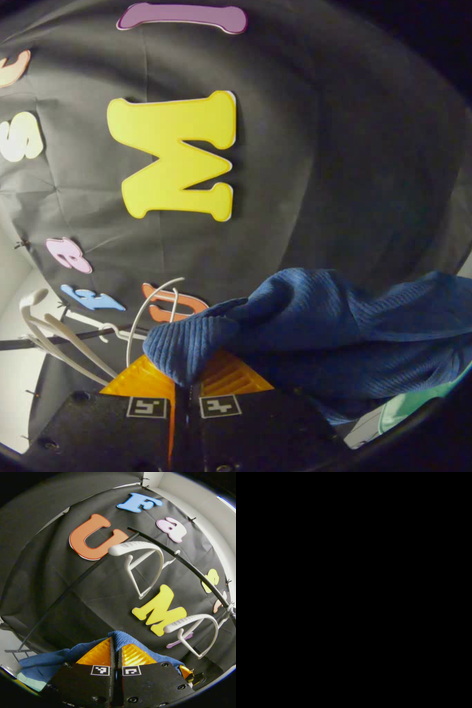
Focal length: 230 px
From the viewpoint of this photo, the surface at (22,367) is 81.3 centimeters away.
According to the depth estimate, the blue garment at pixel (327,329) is 12.7 centimeters from the camera.
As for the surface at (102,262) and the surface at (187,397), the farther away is the surface at (102,262).
